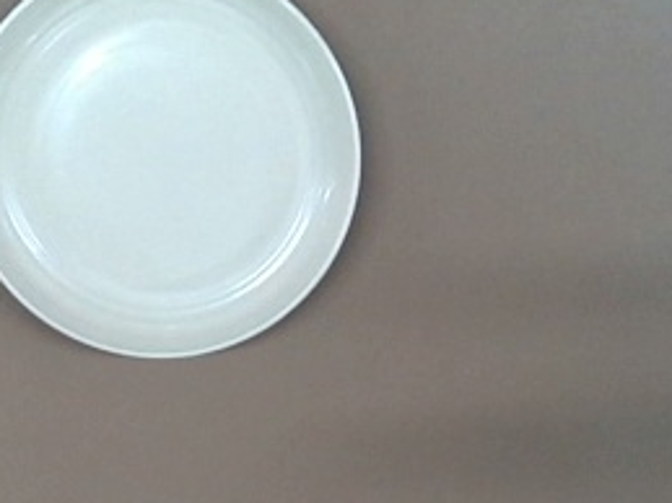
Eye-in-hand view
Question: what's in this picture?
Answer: A round, glossy dish sits on a plain surface, partly cut off at the top left of the frame.

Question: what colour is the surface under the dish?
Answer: The surface is a grey-brown colour.

Question: So how far away from us is the spot at pixel (221,216) in this picture? Answer in centimetres.
Answer: 52.0 cm

Question: How far into the scene is the beige plate @ (159,154), counting from the camera? Answer in centimetres.
Answer: 51.2 cm

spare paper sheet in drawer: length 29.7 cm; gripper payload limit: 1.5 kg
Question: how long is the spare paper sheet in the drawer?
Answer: The spare paper sheet is 29.7 cm long.

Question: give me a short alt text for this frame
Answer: White plate on grey-brown surface

